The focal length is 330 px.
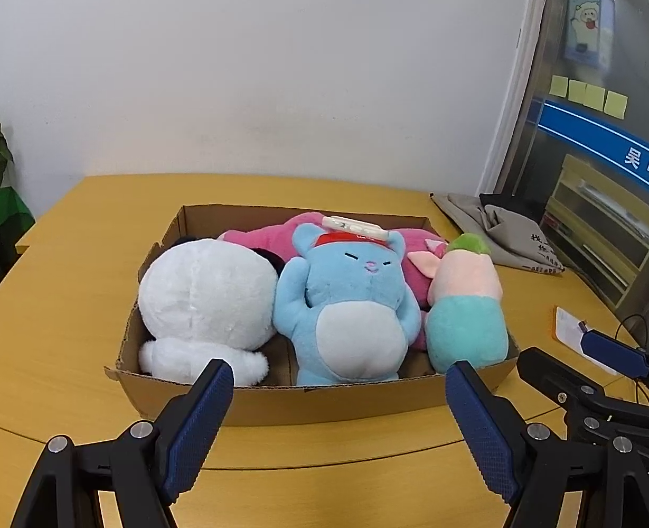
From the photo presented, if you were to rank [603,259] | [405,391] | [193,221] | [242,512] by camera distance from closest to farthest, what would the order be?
[242,512] < [405,391] < [193,221] < [603,259]

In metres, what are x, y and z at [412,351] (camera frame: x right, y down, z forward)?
(0.121, 0.120, 0.427)

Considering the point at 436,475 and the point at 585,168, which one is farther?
the point at 585,168

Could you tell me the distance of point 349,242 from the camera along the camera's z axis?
13.72 inches

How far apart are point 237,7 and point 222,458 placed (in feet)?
3.01

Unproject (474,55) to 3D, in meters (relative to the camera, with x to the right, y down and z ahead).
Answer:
(0.445, -0.641, 0.764)

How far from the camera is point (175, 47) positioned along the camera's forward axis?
64.4 centimetres

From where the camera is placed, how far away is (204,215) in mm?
516

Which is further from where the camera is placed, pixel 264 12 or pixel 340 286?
pixel 264 12

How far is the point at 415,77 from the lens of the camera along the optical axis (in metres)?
0.80

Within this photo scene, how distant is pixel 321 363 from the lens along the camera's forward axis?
313 mm

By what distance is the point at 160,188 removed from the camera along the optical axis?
76.4cm

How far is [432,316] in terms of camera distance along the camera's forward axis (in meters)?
0.38

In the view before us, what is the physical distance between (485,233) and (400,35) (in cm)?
59.0

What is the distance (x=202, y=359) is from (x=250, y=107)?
728mm

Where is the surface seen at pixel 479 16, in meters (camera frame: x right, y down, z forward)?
(0.449, -0.751, 0.681)

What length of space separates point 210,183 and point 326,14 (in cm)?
55.4

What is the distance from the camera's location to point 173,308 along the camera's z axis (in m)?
0.28

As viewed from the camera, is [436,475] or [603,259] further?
[603,259]

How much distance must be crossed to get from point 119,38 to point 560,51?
1.34 m

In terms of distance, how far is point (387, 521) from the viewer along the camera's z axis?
0.770 feet

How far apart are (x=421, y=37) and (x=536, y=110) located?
481 millimetres

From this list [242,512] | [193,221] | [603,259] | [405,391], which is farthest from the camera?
[603,259]
